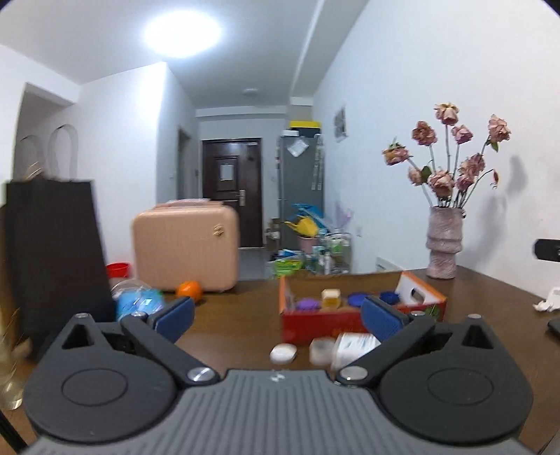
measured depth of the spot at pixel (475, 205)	79.6cm
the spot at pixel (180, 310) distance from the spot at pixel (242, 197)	494.8cm
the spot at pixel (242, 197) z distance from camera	496.4cm
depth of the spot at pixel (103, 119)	245.2cm
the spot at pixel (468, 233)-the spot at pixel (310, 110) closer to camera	the spot at pixel (468, 233)
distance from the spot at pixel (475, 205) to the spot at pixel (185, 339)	105.0cm
